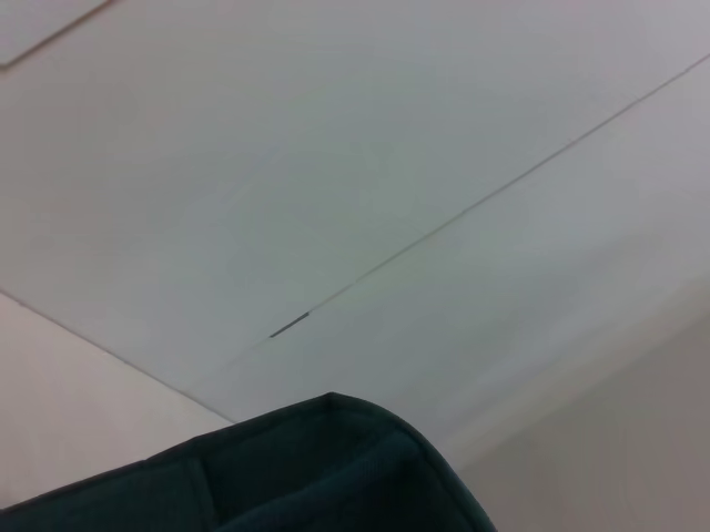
<question>Which of these two is further from the camera: pixel (104,269), pixel (705,494)?</question>
<answer>pixel (705,494)</answer>
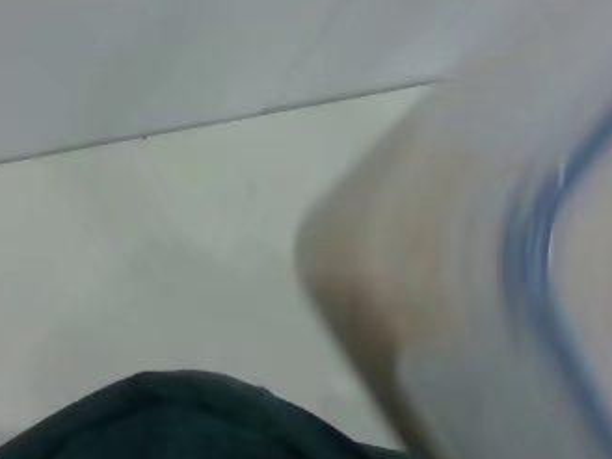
<question>Which of these two is further from the camera: pixel (332,190), pixel (203,331)?</question>
<answer>pixel (332,190)</answer>
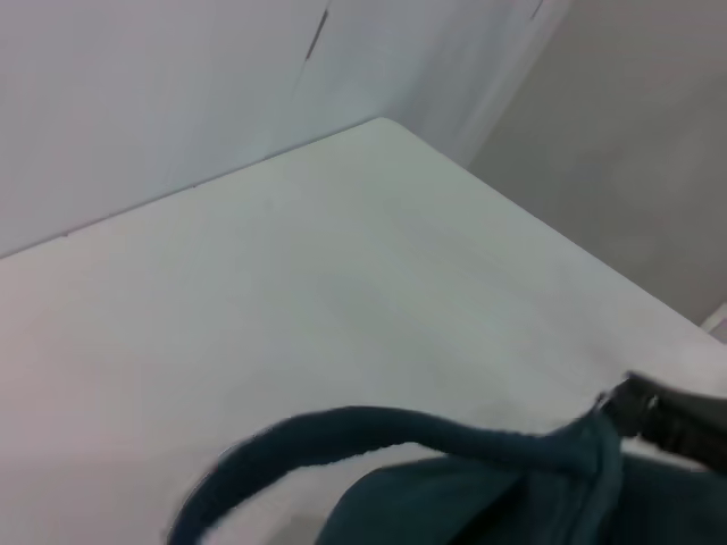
<question>Which of these two is further from the camera: pixel (291,506), pixel (612,39)?</question>
<answer>pixel (612,39)</answer>
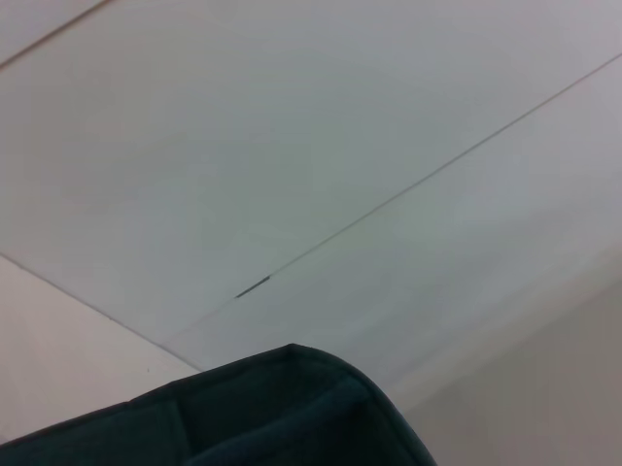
<question>Which of these two is further from the camera: pixel (443,348), pixel (496,432)?</question>
<answer>pixel (496,432)</answer>
